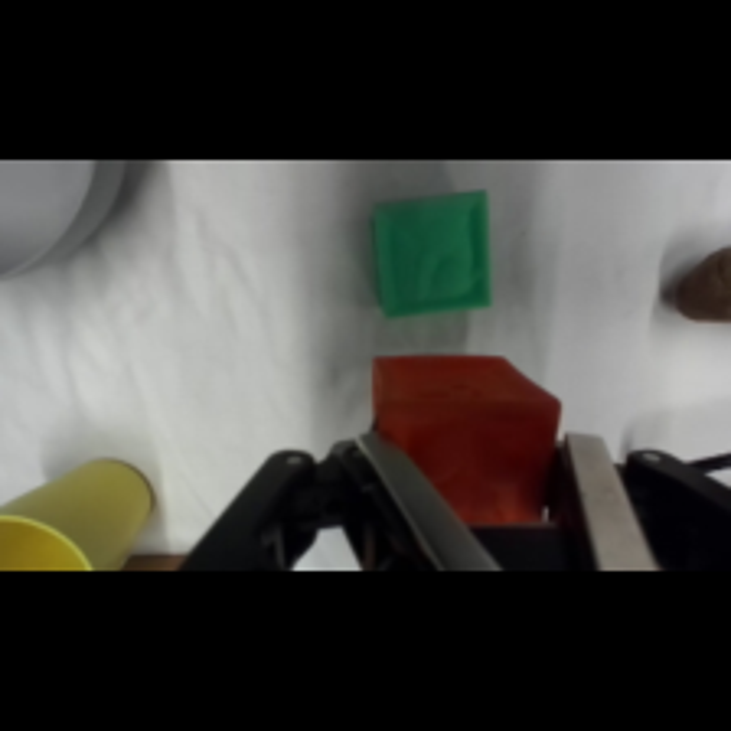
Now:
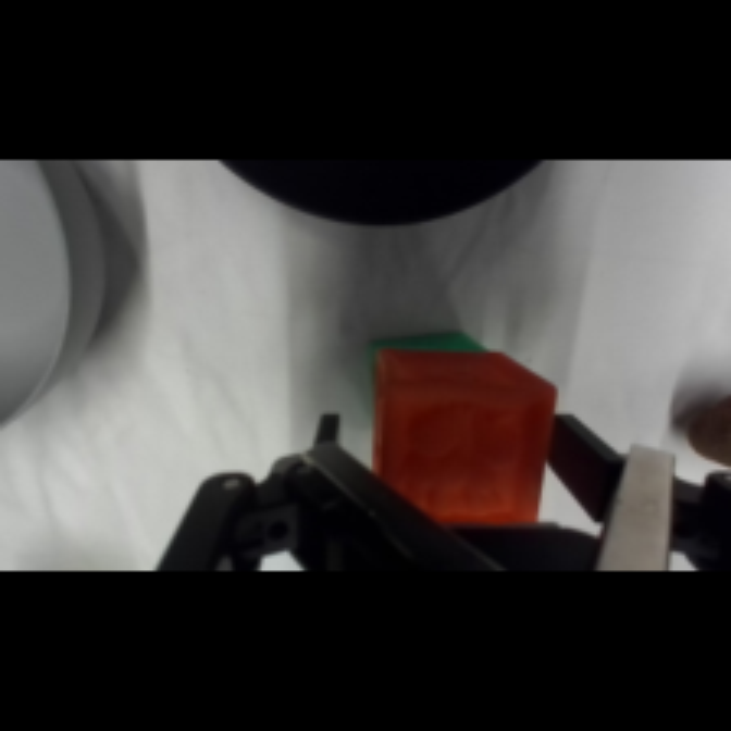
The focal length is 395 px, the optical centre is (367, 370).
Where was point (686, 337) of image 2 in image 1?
[671, 209]
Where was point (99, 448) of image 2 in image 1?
[120, 328]
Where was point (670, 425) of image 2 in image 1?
[658, 299]
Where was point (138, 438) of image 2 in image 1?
[157, 317]
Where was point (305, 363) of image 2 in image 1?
[313, 239]
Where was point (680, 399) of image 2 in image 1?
[667, 273]
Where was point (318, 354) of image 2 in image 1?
[325, 229]
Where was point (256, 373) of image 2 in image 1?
[267, 249]
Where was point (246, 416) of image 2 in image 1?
[258, 293]
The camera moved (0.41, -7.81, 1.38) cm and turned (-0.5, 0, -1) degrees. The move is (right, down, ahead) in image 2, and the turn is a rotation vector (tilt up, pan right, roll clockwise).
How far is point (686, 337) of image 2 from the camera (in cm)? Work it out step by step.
In image 1: (671, 209)
Lens distortion: small
Without the rotation = (671, 209) rotated by (0.5, 0, 1) degrees = (675, 210)
Parallax in y = 210 - 337 = -127 px
Pixels from centre = 210 - 370 = -160 px
Depth = (focal length · move down - pixels from centre · move ahead) / parallax = (395 · (-7.81) - (-160) · 1.38) / (-127) = (-3084.95 - (-220.8)) / (-127) = -2864.15 / (-127) = 22.6 cm
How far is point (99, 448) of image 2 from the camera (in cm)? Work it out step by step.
In image 1: (120, 328)
Lens distortion: small
Without the rotation = (120, 328) rotated by (0.5, 0, 1) degrees = (121, 320)
Parallax in y = 320 - 448 = -128 px
Pixels from centre = 320 - 370 = -50 px
Depth = (focal length · move down - pixels from centre · move ahead) / parallax = (395 · (-7.81) - (-50) · 1.38) / (-128) = (-3084.95 - (-69)) / (-128) = -3015.95 / (-128) = 23.6 cm
